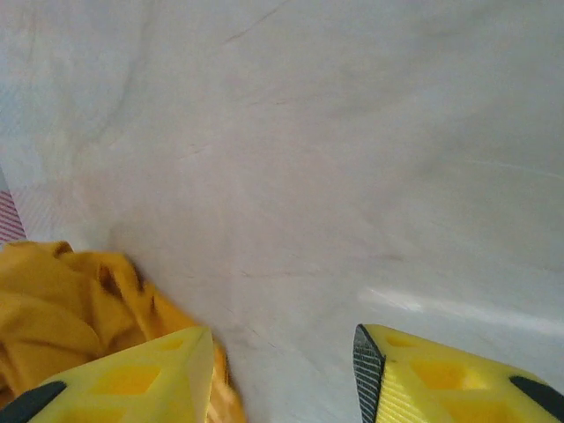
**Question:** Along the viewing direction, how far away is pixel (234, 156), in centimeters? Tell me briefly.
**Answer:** Pixel (234, 156) sits 18.6cm from the camera.

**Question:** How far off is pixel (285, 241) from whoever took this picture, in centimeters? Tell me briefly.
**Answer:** Measured from the camera, pixel (285, 241) is 18.1cm away.

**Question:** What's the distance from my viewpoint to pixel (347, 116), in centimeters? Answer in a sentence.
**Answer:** The distance between the camera and pixel (347, 116) comes out to 13.7cm.

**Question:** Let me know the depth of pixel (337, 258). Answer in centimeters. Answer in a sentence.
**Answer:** The distance between the camera and pixel (337, 258) comes out to 16.2cm.

